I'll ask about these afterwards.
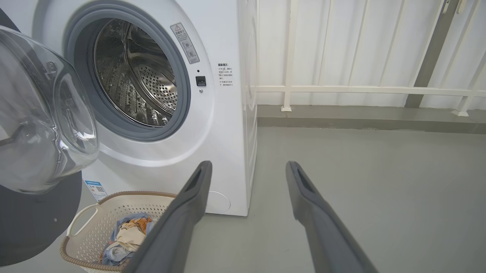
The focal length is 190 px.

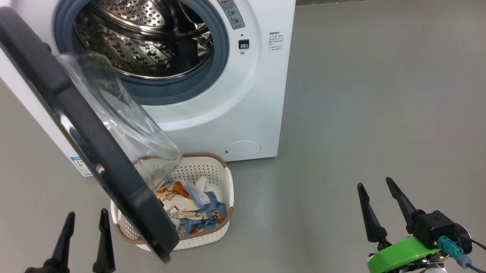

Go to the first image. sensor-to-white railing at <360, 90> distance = 110 cm
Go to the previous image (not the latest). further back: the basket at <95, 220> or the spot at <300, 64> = the spot at <300, 64>
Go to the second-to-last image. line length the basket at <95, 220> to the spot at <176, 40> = 52 cm
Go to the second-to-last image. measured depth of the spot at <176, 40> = 38 cm
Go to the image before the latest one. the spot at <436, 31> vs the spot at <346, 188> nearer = the spot at <346, 188>
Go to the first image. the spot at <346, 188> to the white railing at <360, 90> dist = 68 cm
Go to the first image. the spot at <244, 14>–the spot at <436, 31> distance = 118 cm
